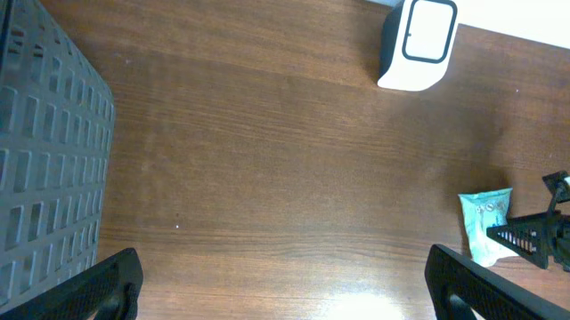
Which is the far one, the surface at column 151, row 77 or the surface at column 457, row 169?
A) the surface at column 151, row 77
B) the surface at column 457, row 169
B
What depth would a depth sensor at the camera report for the surface at column 495, row 18?
A) 14 centimetres
B) 26 centimetres
C) 49 centimetres
D) 91 centimetres
C
Tell me if the surface at column 187, row 26 is nearer to the camera than 60 centimetres.
A) Yes
B) No
A
distance the surface at column 553, row 152 and the surface at column 324, row 92
A) 107 centimetres
B) 70 centimetres
C) 46 centimetres
C
